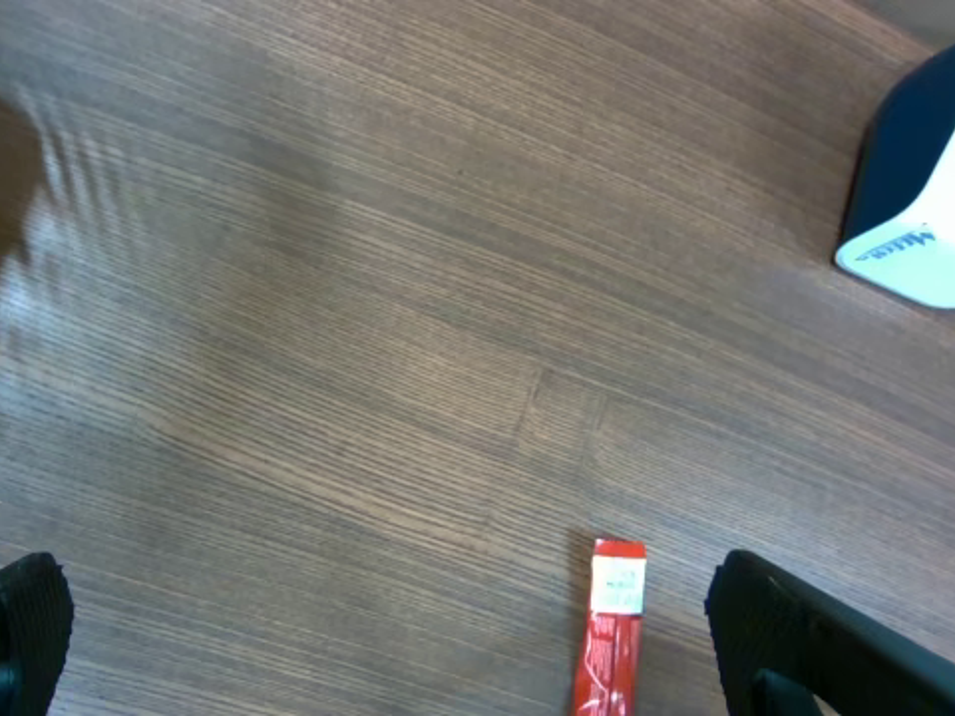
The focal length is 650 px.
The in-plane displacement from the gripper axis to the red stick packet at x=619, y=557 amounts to 110 mm to the right and 150 mm down.
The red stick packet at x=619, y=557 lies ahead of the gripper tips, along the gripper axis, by 166 mm.
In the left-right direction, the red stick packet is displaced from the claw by 110 mm to the right.
